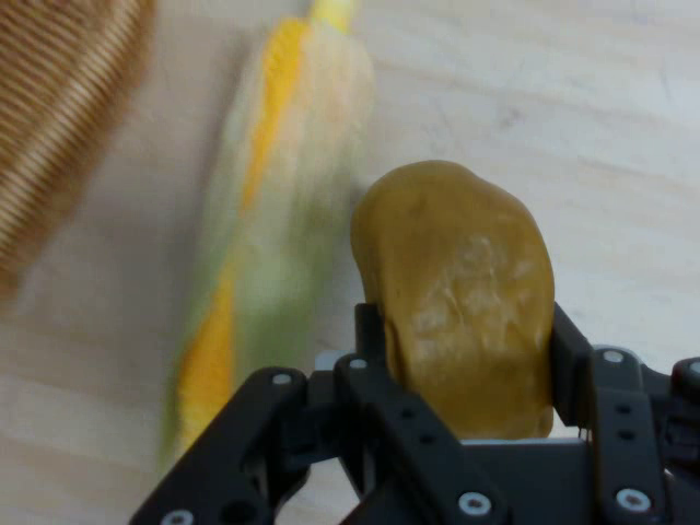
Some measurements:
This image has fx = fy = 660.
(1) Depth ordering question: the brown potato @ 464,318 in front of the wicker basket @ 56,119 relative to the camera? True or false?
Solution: true
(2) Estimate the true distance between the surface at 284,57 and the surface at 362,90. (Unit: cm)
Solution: Roughly 3.2 centimeters in a straight line.
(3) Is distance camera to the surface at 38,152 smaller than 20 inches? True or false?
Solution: true
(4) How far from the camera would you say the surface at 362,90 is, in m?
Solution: Its depth is about 0.254 meters.
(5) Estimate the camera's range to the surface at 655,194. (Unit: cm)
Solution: That's 28.9 centimeters.
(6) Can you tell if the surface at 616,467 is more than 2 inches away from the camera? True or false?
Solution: true
